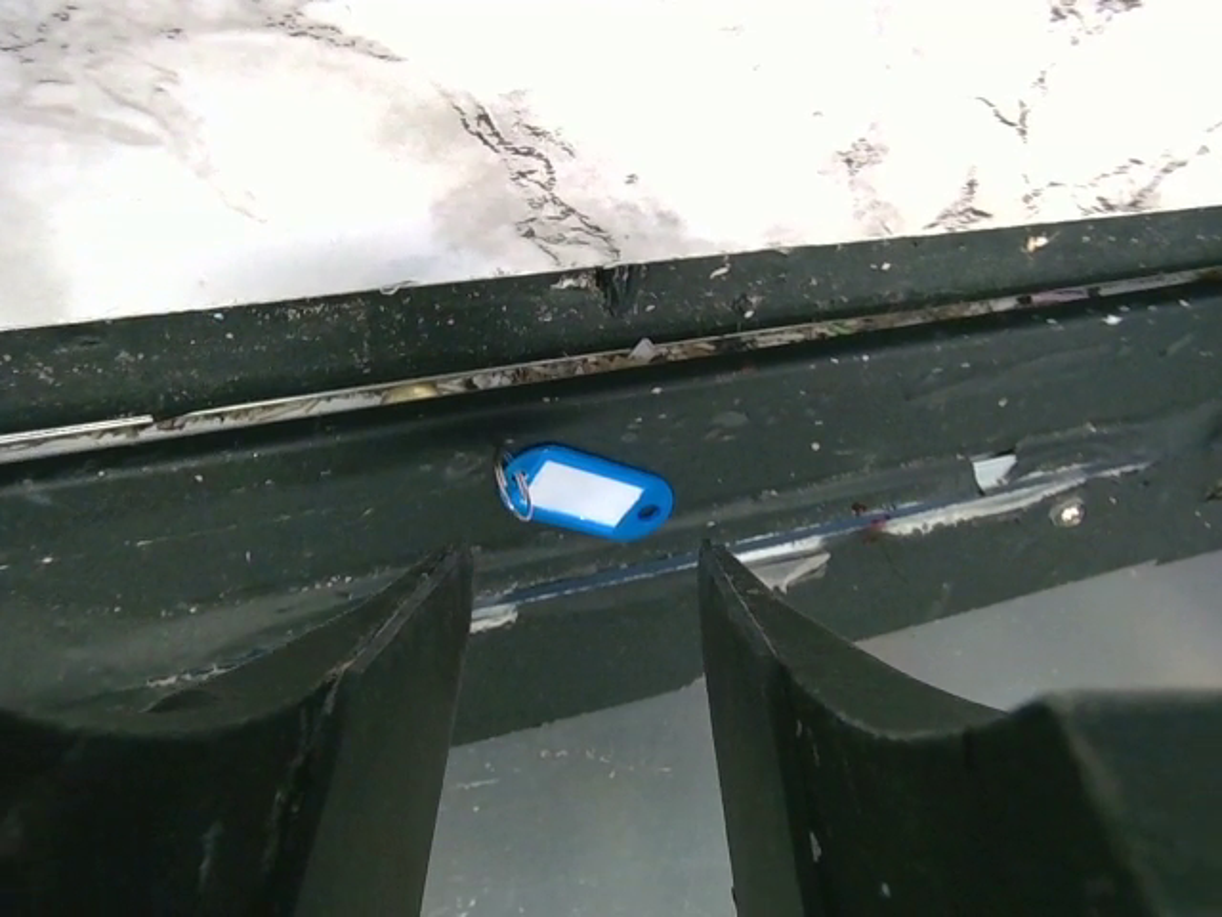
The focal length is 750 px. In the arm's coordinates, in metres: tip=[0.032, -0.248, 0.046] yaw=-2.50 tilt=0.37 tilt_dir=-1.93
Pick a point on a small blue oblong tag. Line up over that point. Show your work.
Small blue oblong tag: at (554, 486)
Going straight down, the gripper lands at: (538, 449)
Error right in the image: about 0.003 m
Error up in the image: about -0.011 m
Image right, in the arm's axes = (cos(yaw), sin(yaw)) = (cos(-2.50), sin(-2.50)) = (-0.801, -0.598)
Image up, in the arm's axes = (-sin(yaw), cos(yaw)) = (0.598, -0.801)
Move = error right * image right + error up * image up = 0.003 * (-0.801, -0.598) + (-0.011) * (0.598, -0.801) = (-0.009, 0.007) m
Target = tip + move = (0.032, -0.248) + (-0.009, 0.007) = (0.023, -0.241) m
Length of the move = sqrt((-0.009)^2 + 0.007^2) = 0.011 m
Lined up already (within 0.02 m)? 0.011 < 0.02, so yes
